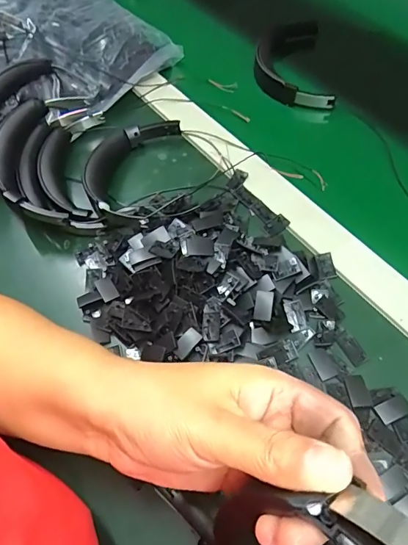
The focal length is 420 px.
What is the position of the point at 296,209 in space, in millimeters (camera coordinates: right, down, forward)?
(93, -63, 426)

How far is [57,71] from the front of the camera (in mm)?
457

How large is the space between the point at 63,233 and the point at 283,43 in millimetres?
386

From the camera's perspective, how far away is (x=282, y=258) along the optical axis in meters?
0.384

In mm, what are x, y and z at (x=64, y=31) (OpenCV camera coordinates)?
(-160, -276, 485)

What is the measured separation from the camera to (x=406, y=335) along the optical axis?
0.361 m

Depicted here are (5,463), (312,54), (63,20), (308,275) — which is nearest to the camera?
(5,463)

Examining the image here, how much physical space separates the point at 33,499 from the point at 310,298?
10.18 inches

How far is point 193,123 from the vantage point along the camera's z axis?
18.84 inches

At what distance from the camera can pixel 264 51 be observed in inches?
21.11

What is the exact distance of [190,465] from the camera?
0.586ft

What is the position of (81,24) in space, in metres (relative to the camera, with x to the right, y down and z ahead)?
(-0.144, -0.292, 0.498)

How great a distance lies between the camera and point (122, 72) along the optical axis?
0.511 meters

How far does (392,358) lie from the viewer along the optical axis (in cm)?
35.1

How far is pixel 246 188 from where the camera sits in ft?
1.462

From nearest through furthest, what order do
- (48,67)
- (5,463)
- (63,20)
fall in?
(5,463) < (48,67) < (63,20)

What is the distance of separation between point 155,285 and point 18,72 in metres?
0.264

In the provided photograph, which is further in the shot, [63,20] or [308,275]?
[63,20]

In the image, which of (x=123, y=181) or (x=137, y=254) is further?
(x=123, y=181)

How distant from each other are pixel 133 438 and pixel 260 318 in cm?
19.3

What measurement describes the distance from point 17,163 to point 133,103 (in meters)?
0.170

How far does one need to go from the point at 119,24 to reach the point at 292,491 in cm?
53.9

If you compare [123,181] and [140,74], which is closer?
[123,181]
